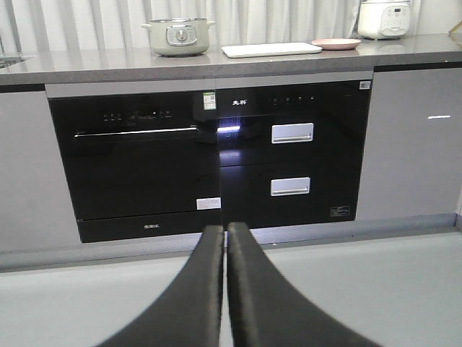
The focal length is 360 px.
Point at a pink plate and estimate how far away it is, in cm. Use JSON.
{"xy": [328, 43], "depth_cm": 144.5}
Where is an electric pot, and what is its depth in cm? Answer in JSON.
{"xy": [177, 36], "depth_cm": 137.1}
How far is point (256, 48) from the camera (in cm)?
152.5
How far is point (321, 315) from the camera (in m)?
0.07
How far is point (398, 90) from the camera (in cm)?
135.2
